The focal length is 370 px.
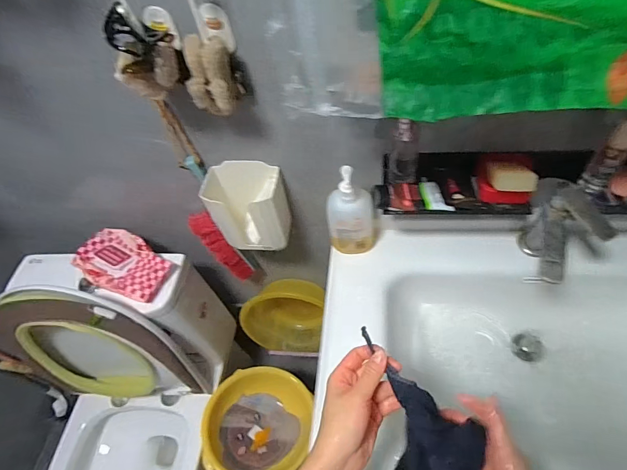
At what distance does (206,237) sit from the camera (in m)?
0.841

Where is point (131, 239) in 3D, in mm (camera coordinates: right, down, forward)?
(-391, 10, 853)

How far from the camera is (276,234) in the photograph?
74.1 cm

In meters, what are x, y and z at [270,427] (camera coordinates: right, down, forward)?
(-0.117, 0.541, 1.058)

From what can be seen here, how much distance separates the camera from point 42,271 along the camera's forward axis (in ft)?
3.046

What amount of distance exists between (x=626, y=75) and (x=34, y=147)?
3.714 ft

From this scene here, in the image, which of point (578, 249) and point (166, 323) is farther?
point (166, 323)

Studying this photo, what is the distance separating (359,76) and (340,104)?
3.2 cm

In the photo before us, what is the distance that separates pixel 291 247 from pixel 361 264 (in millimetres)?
207

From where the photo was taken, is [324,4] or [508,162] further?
[508,162]

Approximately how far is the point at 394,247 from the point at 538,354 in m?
0.357

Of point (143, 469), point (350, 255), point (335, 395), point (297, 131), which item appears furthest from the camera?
point (143, 469)

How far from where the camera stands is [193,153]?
2.280ft

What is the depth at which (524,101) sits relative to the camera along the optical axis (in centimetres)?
36.4

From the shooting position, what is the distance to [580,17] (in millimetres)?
312

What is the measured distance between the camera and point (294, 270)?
1047 mm

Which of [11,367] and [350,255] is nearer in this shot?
[350,255]

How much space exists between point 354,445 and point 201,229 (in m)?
0.599

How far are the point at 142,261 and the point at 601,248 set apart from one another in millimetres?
942

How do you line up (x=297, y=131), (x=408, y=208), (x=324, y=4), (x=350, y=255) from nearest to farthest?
(x=324, y=4) < (x=408, y=208) < (x=297, y=131) < (x=350, y=255)

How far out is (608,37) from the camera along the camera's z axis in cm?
31.7

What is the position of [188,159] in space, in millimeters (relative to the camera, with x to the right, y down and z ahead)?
(-224, -137, 702)

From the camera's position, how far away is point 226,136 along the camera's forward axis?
0.678 m
